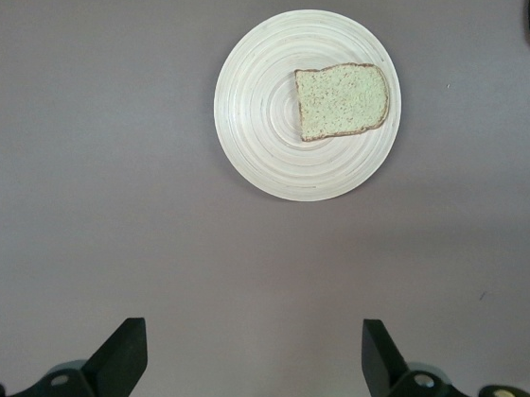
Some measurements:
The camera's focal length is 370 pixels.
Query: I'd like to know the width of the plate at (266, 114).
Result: About 11.8 inches.
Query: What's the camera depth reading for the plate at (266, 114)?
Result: About 24.6 inches.
